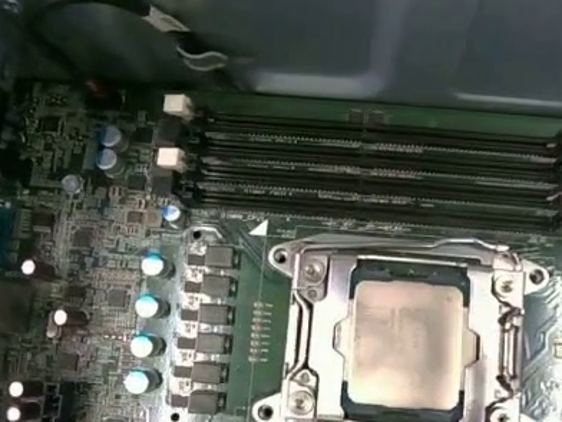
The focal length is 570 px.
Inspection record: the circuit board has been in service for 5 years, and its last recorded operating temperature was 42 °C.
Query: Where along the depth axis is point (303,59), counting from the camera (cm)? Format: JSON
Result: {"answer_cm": 20.7}
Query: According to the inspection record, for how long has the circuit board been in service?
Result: The circuit board has been in service for 5 years.
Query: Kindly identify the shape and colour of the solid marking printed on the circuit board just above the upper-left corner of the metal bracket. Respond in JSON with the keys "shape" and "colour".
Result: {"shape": "triangle", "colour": "white"}
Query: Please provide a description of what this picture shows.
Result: The picture shows a close view of a green computer circuit board with a processor secured in a metal bracket, several long black slots above it, and numerous small electronic components to the left.
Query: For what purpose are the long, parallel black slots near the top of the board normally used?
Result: Holding memory modules.
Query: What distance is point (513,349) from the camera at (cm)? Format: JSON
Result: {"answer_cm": 18.8}
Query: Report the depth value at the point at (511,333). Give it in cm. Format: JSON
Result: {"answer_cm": 18.9}
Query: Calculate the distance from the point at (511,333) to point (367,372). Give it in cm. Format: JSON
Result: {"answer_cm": 5.2}
